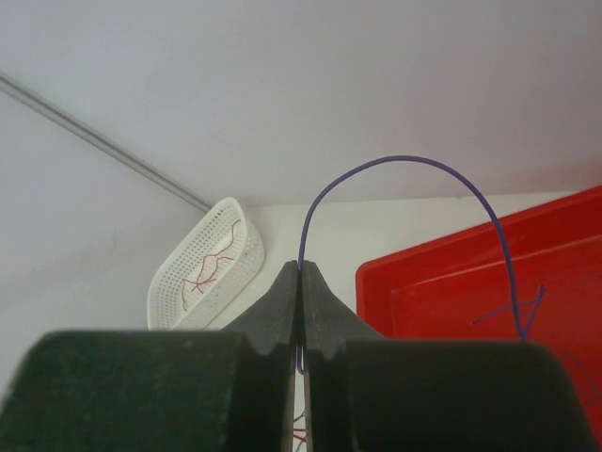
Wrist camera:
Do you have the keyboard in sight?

No

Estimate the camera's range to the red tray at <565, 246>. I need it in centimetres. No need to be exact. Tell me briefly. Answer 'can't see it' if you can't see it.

I'd say 45cm.

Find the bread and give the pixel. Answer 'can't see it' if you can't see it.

can't see it

